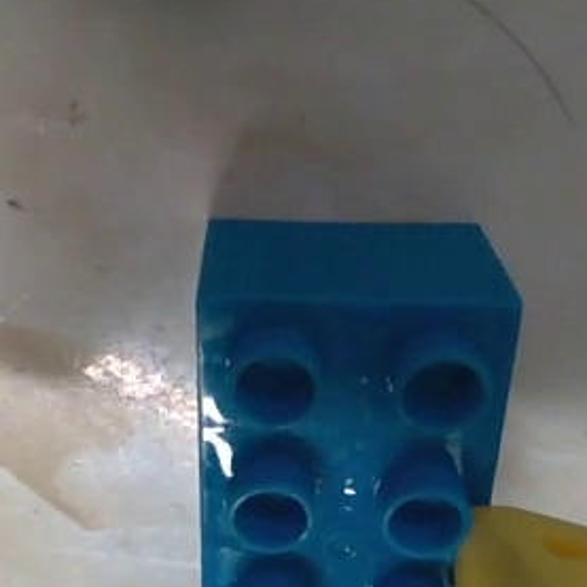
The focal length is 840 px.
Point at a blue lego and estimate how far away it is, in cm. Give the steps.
Position in the image: (354, 344)
Edges: (202, 475), (492, 475)
Span in the image = 492 - 202 = 290 px
Actual span: about 3.1 cm
Depth = focal length * actual span / span in the image = 840 * 3.1 / 290 = 9.0 cm
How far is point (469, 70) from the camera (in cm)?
9.0
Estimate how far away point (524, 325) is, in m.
0.102
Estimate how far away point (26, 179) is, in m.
0.098
